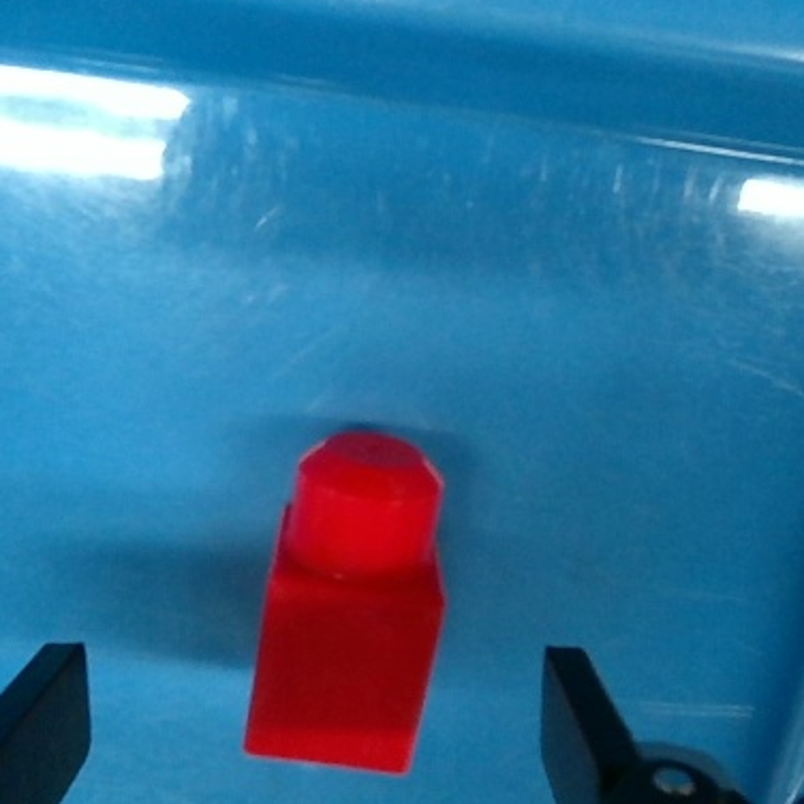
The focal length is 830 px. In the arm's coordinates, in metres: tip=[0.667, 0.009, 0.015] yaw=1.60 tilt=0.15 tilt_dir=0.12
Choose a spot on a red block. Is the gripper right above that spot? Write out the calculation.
Red block: pixel (349, 606)
Spot straight below the gripper: (313, 701)
Offset right in the image ~ 0.008 m
Offset up in the image ~ 0.027 m
Image right, in the arm's axes = (cos(yaw), sin(yaw)) = (cos(1.60), sin(1.60)) = (-0.029, 1.000)
Image up, in the arm's axes = (-sin(yaw), cos(yaw)) = (-1.000, -0.029)
Move = offset right * image right + offset up * image up = 0.008 * (-0.029, 1.000) + 0.027 * (-1.000, -0.029) = (-0.027, 0.007) m
Goal = tip + move = (0.667, 0.009) + (-0.027, 0.007) = (0.640, 0.016) m
Length of the move = sqrt((-0.027)**2 + 0.007**2) = 0.028 m
Lined up (within 0.02 m)? 0.028 >= 0.02, so no
